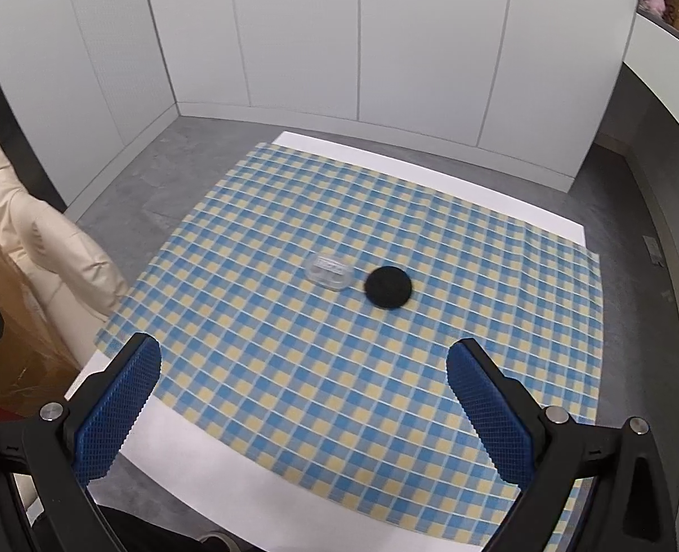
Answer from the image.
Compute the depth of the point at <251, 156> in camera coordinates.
54 centimeters
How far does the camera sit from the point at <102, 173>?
112 centimeters
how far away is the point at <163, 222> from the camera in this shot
106 centimeters
